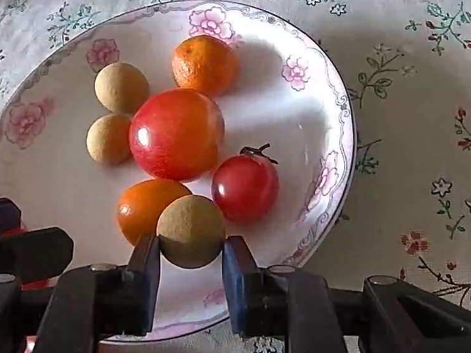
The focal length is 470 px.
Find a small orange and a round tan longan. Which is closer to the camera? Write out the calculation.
Small orange: pixel (146, 207), depth ≈ 18.7 cm
Round tan longan: pixel (190, 231), depth ≈ 13.9 cm
Comparison: 13.9 < 18.7
Answer: round tan longan
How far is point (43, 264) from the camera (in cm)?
15.2
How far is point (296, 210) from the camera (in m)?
0.19
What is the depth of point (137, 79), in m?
0.24
